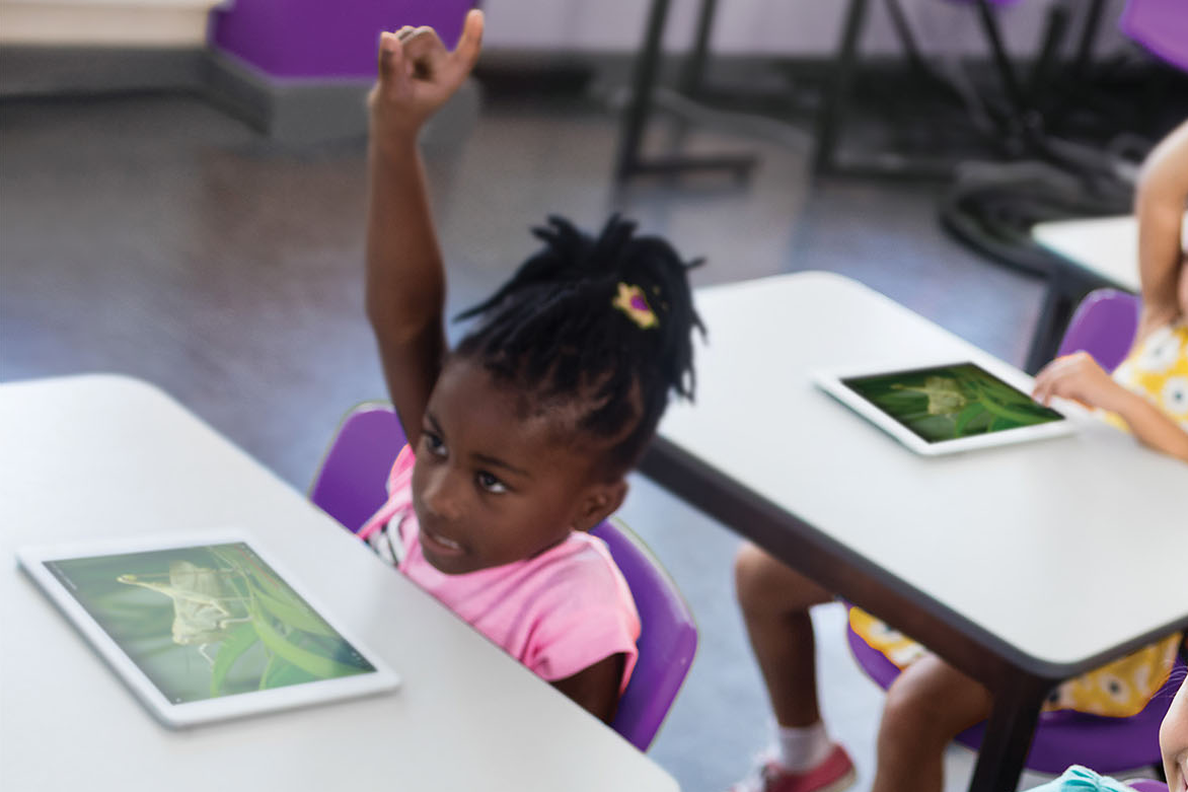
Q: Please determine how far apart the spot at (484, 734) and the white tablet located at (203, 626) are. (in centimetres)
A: Around 19 centimetres.
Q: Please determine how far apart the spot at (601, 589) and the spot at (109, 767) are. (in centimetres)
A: Around 43 centimetres.
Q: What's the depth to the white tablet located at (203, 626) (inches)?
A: Its depth is about 68 inches.
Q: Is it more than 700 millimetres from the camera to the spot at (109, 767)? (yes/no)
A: yes
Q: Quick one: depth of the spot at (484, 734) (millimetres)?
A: The camera is 1698 millimetres from the spot at (484, 734).
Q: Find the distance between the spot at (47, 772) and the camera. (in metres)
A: It's about 1.55 metres away.
